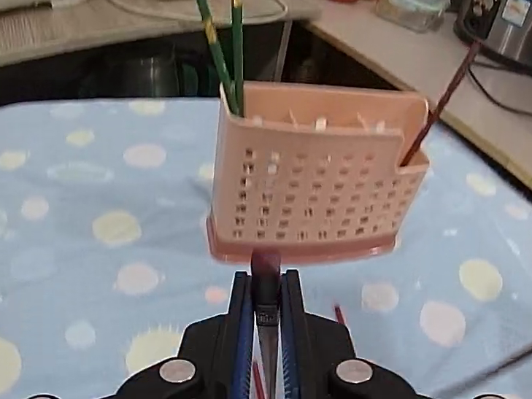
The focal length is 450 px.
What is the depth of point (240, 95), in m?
0.358
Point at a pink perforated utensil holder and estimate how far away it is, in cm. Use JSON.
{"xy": [311, 182], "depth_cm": 35.9}
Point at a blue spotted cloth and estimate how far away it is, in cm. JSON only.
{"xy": [60, 268], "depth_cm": 36.1}
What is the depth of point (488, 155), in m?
0.627
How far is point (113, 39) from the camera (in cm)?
62.2
